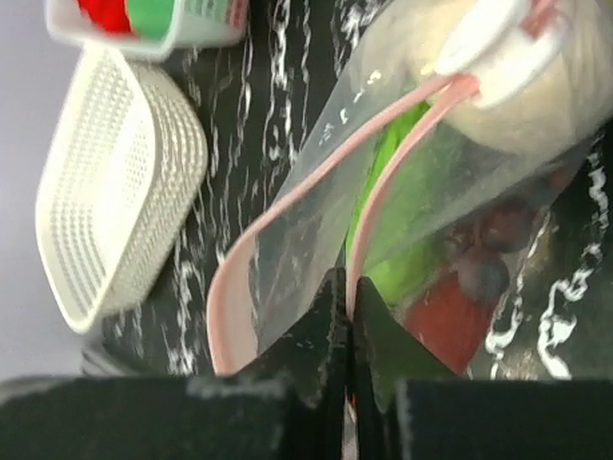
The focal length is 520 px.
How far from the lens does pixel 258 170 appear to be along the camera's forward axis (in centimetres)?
56.9

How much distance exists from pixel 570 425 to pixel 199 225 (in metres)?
0.642

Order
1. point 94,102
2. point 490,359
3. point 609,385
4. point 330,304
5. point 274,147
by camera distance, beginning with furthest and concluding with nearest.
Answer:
point 94,102 > point 274,147 > point 490,359 > point 330,304 > point 609,385

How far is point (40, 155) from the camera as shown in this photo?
0.827m

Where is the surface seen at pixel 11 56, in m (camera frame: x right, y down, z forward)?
(-0.420, -0.248, 0.777)

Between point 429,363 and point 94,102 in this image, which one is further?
point 94,102

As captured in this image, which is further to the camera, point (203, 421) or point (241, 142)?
point (241, 142)

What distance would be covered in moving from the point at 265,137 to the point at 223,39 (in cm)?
11.1

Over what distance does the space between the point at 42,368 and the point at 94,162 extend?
14.03 inches

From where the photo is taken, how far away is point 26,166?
81.8cm

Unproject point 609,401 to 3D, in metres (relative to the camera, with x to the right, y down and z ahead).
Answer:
(0.019, 0.011, 0.032)

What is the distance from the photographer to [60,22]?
70.1 centimetres

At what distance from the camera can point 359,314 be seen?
0.109m

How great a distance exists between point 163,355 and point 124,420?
739 millimetres

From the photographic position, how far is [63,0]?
27.90 inches

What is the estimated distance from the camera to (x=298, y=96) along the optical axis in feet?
1.706

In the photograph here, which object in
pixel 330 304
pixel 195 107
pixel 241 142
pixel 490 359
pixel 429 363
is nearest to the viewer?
pixel 429 363

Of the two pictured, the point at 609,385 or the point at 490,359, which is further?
the point at 490,359

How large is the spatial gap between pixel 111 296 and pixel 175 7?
14.60 inches

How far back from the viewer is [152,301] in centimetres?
74.8

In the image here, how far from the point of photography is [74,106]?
0.720m

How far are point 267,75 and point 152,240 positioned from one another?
246 millimetres

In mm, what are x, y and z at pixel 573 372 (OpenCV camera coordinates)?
(179, 95, 335)
